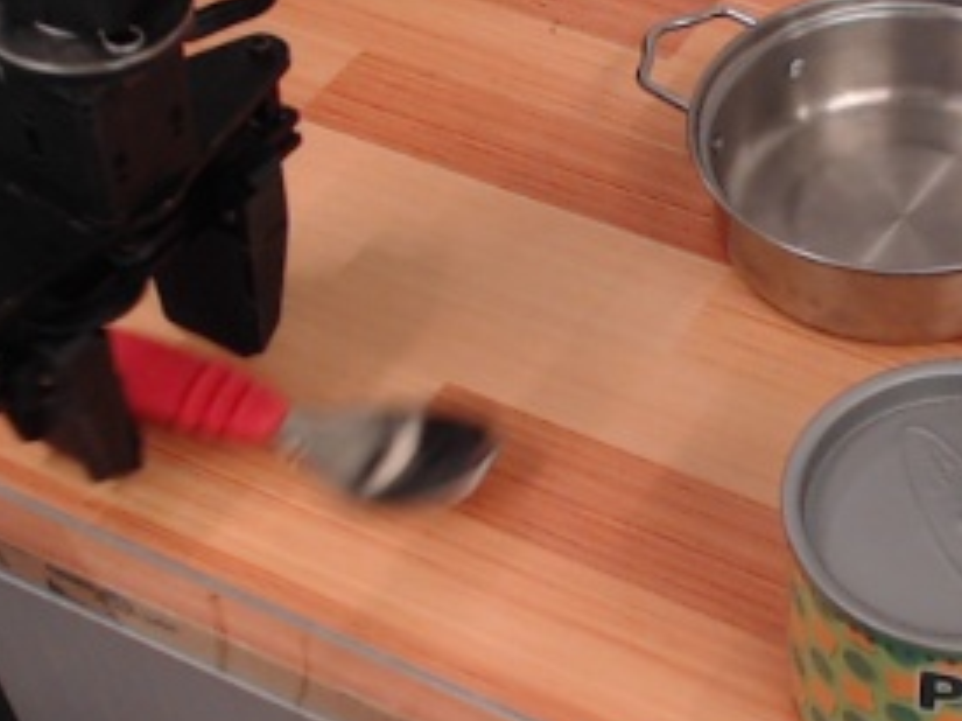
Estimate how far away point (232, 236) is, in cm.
45.9
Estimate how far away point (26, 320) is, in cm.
41.1
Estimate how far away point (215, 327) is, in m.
0.484
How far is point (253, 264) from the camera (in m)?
0.463
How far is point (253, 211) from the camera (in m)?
0.454
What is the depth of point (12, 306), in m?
0.402
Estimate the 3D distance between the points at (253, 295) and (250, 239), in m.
0.018
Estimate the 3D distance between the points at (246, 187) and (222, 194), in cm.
0.5
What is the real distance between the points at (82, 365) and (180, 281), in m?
0.063
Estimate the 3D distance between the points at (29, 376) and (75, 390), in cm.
0.9
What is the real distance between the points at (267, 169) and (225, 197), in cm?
1.1
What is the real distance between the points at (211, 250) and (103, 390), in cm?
5.0
